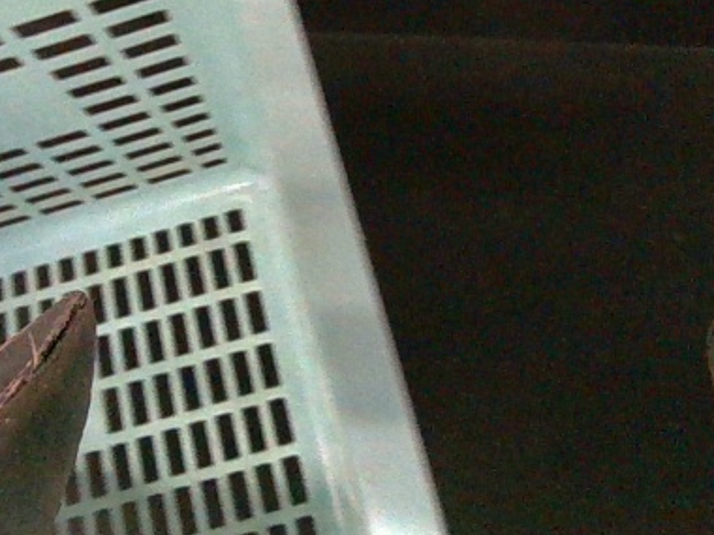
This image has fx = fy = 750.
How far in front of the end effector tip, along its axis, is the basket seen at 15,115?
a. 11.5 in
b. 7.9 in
b
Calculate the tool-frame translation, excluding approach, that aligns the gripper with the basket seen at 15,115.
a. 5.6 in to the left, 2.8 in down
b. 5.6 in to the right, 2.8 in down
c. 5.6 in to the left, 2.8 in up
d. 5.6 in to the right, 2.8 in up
a
